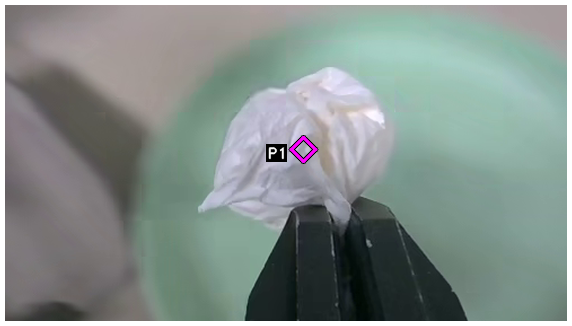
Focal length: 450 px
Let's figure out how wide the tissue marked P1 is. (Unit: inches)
~1.5 inches.

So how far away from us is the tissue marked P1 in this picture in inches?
~3.7 inches.

